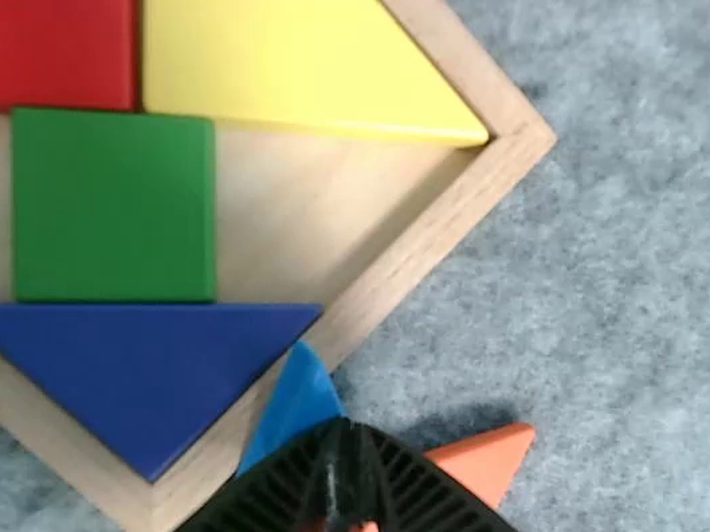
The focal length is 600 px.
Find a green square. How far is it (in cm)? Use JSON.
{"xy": [114, 188], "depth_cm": 11.3}
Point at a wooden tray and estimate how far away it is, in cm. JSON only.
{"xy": [334, 222], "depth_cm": 13.0}
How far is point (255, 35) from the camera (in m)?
0.12
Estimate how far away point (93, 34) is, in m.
0.11
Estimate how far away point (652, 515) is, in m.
0.15
